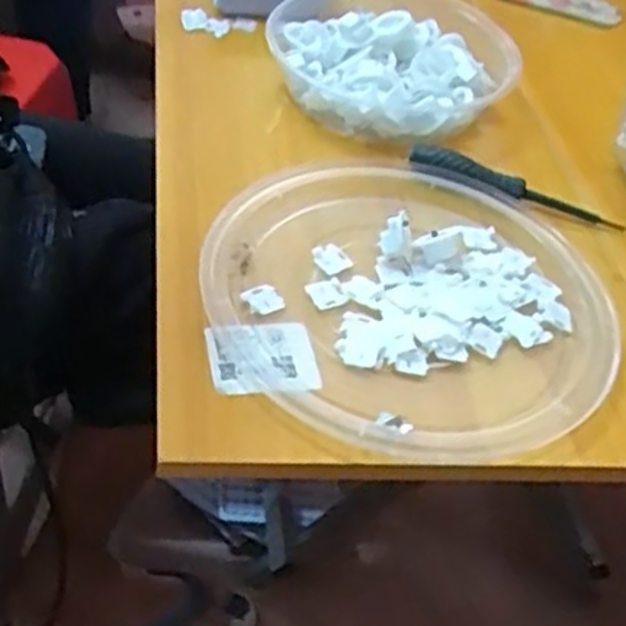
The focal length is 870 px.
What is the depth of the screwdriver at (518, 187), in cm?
59.9
